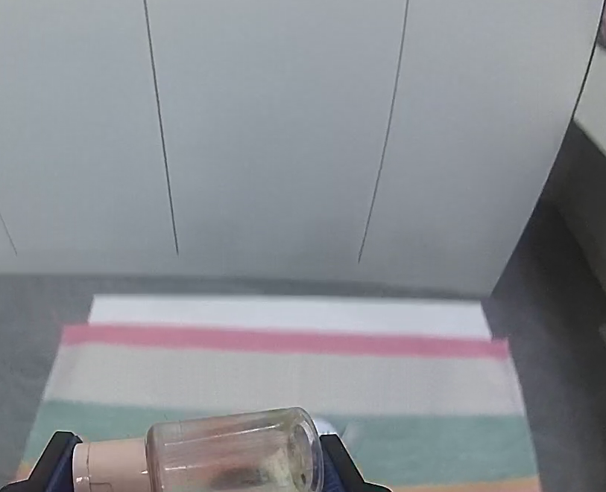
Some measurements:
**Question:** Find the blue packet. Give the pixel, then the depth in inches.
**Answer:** No blue packet in view, so I can't say.

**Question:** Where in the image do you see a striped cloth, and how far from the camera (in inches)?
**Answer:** (271,368), 20.5 in

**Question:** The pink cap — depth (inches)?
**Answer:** 3.7 in

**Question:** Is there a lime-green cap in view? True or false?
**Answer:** false

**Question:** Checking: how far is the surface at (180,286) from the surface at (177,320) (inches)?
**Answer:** 25.9 in

